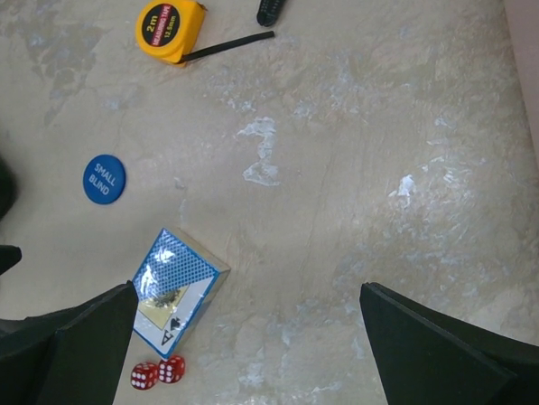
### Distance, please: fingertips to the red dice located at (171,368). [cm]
22.2 cm.

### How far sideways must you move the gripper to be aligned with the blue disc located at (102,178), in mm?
142 mm left.

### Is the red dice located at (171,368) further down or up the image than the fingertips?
Down.

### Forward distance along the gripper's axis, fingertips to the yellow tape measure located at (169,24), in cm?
27.2 cm.

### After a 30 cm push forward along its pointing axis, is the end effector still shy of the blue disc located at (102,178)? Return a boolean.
False

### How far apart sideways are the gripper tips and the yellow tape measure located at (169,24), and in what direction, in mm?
69 mm left.

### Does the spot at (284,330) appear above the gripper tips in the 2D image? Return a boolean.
False.

